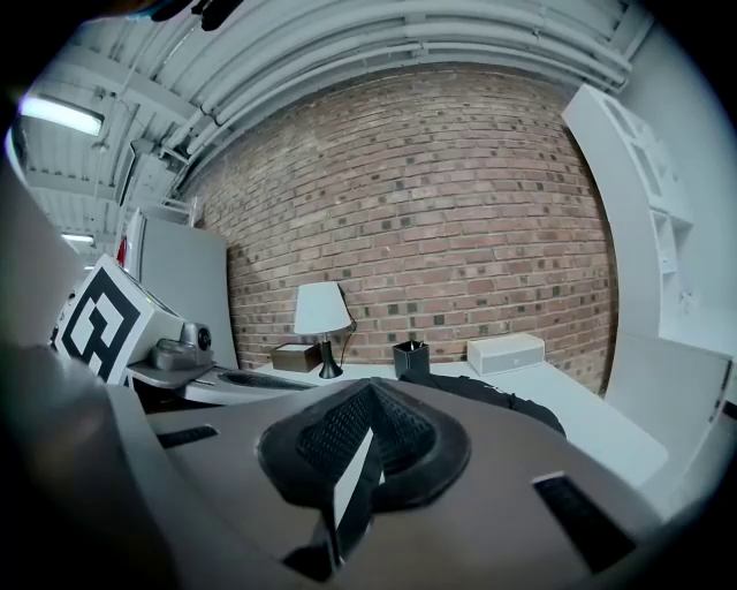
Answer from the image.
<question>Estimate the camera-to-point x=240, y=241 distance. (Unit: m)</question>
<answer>0.951</answer>
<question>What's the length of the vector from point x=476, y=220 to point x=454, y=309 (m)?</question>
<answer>0.374</answer>
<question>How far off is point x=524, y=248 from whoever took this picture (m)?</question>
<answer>0.566</answer>
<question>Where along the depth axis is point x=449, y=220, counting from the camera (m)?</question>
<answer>0.643</answer>
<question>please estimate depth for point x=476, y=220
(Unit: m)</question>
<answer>0.615</answer>
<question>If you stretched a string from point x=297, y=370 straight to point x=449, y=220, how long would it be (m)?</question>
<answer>0.902</answer>
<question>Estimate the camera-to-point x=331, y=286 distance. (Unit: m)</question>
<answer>0.631</answer>
